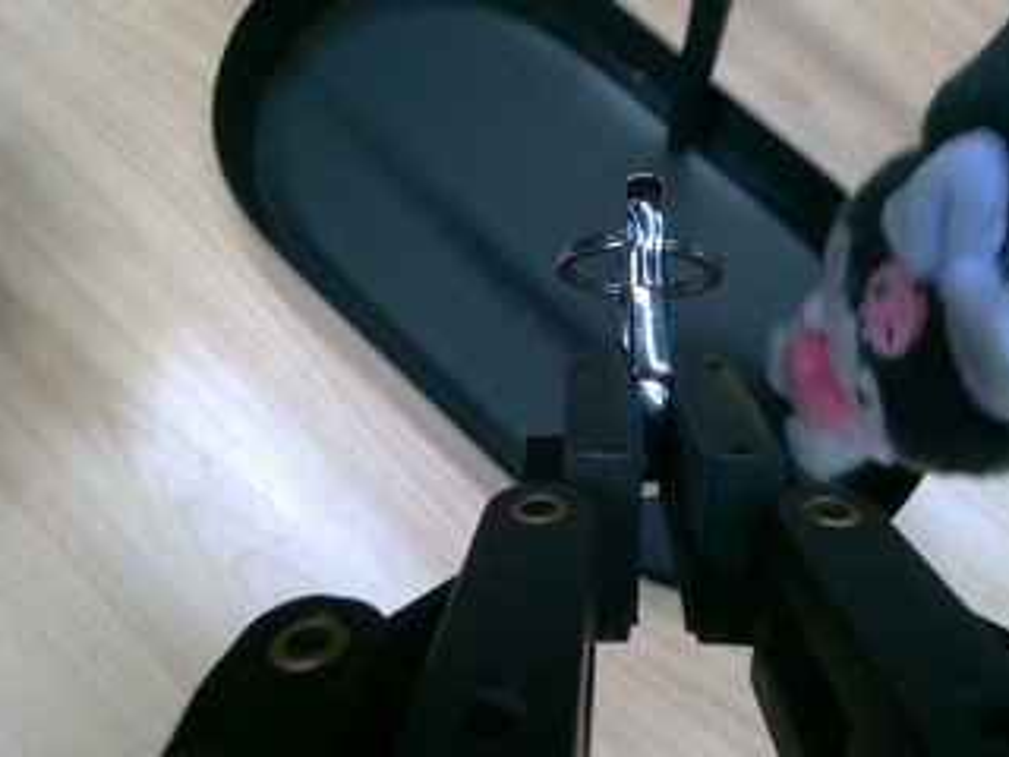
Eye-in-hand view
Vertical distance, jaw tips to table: 14.6 cm
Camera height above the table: 25.8 cm
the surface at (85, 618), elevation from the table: 0.0 cm
